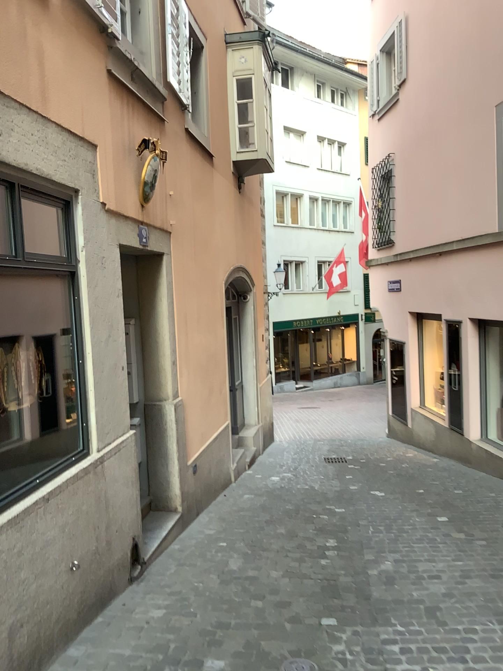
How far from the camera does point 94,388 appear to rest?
12.0 feet

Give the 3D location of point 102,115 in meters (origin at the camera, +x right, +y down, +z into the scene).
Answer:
(-1.02, -1.48, 3.81)

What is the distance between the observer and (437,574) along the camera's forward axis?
4059mm

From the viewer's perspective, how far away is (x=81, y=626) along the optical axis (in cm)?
330

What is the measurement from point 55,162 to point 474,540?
4299 millimetres

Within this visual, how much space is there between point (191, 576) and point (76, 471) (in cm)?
146

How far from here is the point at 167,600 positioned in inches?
147

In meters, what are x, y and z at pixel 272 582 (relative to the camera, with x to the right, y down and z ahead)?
(0.14, 1.76, 3.99)

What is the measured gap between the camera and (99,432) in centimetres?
368

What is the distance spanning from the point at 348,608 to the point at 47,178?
3162mm

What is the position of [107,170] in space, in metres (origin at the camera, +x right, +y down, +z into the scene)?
(-1.00, -1.13, 3.88)

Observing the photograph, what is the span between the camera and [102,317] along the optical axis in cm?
378

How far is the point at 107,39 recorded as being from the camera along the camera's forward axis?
3.89 metres

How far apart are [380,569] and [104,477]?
2.14 meters

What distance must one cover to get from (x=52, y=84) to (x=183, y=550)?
3.59 metres

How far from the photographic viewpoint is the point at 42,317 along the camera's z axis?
3330 mm

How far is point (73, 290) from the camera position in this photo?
3541 millimetres
